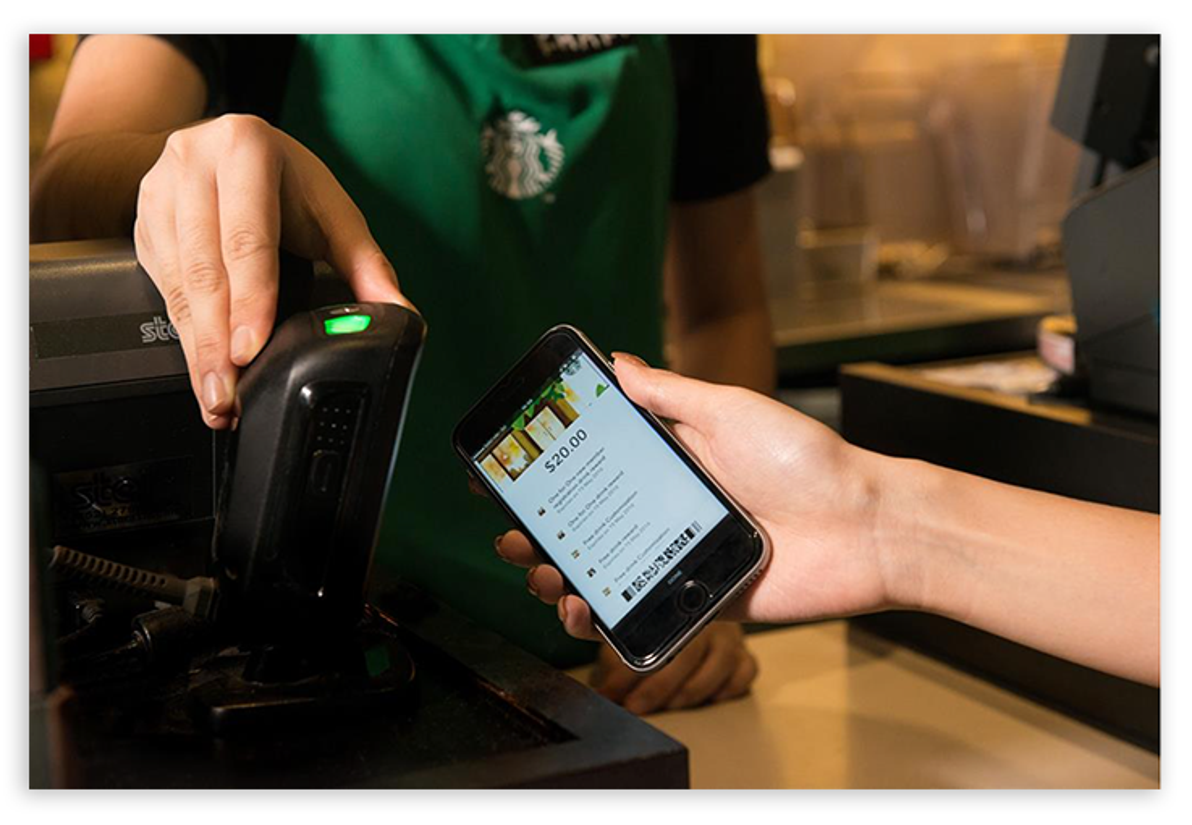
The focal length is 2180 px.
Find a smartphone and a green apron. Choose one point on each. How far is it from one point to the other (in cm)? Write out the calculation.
Smartphone: pixel (612, 500), depth: about 97.2 cm
Green apron: pixel (495, 248), depth: about 119.7 cm
Difference in the image plane: about 14.4 cm
Depth difference = 119.7 - 97.2 = 22.5 cm
Distance = sqrt(difference in the image plane^2 + depth difference^2) = sqrt(14.4^2 + 22.5^2) = 26.7 cm
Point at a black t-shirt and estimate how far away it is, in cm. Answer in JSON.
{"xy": [697, 93], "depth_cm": 137.6}
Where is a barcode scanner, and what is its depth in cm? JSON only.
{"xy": [309, 524], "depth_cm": 85.6}
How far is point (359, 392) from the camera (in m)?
0.85
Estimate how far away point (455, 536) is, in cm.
117.4
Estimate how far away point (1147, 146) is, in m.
1.35
